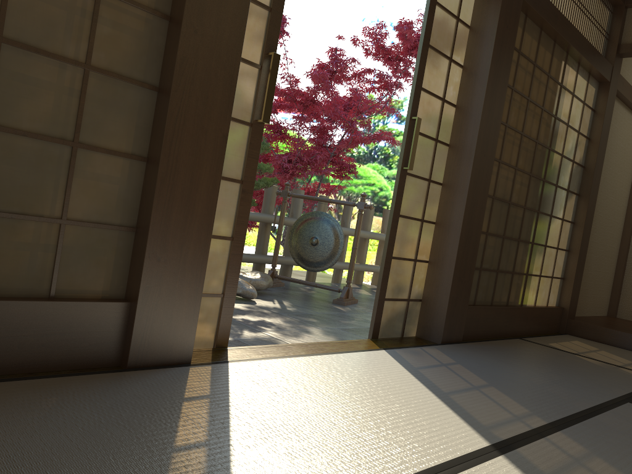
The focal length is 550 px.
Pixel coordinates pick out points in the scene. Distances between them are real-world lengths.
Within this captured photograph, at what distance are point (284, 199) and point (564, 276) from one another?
268 centimetres

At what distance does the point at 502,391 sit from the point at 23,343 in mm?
1913

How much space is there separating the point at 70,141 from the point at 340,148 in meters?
5.62

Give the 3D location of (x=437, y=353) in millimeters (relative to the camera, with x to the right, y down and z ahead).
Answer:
(669, 642, 3021)

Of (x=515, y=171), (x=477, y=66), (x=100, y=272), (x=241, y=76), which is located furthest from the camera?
(x=515, y=171)

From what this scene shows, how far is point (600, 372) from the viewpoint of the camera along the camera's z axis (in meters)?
3.27

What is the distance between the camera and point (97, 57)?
1766mm

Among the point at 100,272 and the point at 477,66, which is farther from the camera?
the point at 477,66

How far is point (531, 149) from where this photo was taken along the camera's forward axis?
4058 mm

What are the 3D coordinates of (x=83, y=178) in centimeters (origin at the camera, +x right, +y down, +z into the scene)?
(-76, -19, 179)

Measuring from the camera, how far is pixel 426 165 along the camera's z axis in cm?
333

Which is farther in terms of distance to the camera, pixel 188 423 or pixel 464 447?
pixel 464 447

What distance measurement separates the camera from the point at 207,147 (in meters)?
1.99

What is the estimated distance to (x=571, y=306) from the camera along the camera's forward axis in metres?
4.84

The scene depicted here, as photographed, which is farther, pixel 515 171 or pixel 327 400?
pixel 515 171

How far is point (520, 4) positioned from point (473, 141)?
956 mm

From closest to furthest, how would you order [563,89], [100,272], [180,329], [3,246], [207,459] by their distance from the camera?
1. [207,459]
2. [3,246]
3. [100,272]
4. [180,329]
5. [563,89]

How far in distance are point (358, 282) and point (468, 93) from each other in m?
4.03

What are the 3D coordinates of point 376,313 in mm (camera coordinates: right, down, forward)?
(352, 441, 3167)

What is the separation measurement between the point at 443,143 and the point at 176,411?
2449 mm

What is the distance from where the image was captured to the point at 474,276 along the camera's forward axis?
372 centimetres

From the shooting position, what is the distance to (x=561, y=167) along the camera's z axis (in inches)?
177

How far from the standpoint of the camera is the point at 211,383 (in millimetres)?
1873
